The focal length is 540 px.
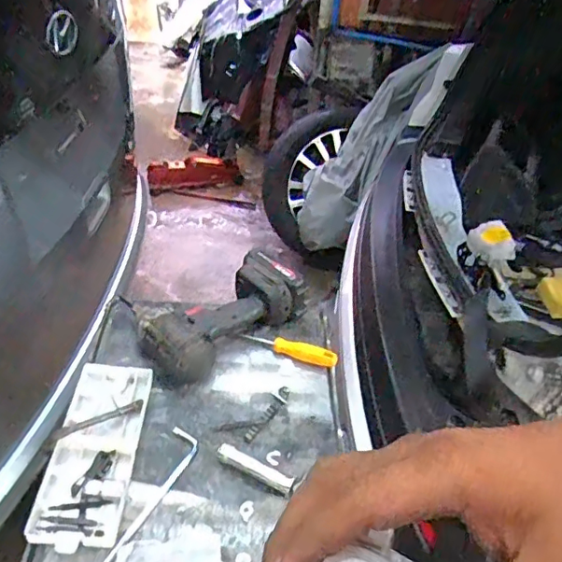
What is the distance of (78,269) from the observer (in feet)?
4.638

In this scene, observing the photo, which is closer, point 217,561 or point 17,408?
point 217,561

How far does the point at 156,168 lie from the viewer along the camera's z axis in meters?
2.578

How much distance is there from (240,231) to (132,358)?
5.566 feet

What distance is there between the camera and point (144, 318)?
716 mm

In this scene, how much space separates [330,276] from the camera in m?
2.283

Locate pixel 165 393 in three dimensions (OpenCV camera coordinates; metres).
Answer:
(-0.146, 0.143, 0.687)

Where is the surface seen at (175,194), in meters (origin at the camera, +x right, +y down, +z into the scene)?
(-0.498, -0.406, 2.542)

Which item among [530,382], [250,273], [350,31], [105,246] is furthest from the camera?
[350,31]

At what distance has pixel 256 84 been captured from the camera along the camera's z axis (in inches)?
102.29

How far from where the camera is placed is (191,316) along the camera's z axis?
720mm

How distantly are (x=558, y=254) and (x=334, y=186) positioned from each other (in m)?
0.769

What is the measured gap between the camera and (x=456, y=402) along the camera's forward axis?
1.129m

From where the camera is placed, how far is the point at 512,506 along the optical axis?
235mm

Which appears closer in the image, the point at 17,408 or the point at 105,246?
the point at 17,408

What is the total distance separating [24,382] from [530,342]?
1084 mm

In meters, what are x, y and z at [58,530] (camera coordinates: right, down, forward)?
(-0.218, 0.244, 0.529)

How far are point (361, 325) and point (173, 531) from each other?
93.3 centimetres

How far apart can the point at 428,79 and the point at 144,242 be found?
1216 mm

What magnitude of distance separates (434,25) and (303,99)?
817mm

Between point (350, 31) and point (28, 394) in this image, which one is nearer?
point (28, 394)

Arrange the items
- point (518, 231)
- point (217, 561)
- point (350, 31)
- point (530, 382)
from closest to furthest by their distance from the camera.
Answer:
point (217, 561)
point (530, 382)
point (518, 231)
point (350, 31)

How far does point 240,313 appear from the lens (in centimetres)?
73.9
